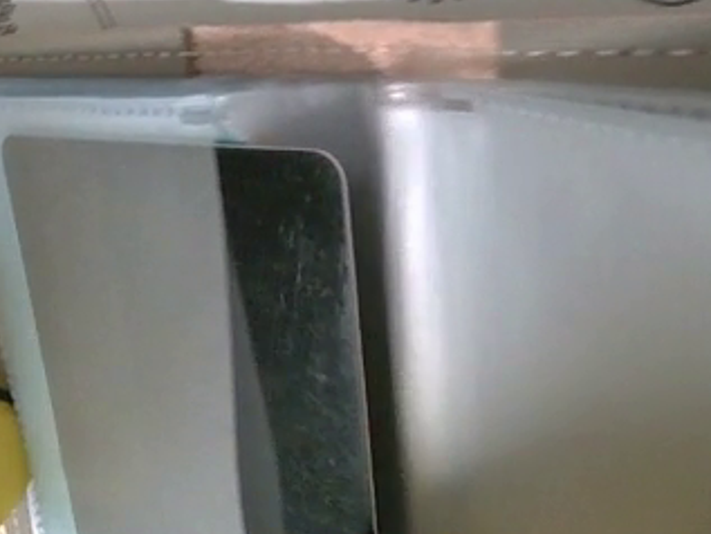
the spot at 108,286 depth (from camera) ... 11.2 cm
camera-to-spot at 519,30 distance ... 8.1 cm
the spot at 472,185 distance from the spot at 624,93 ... 1.6 cm
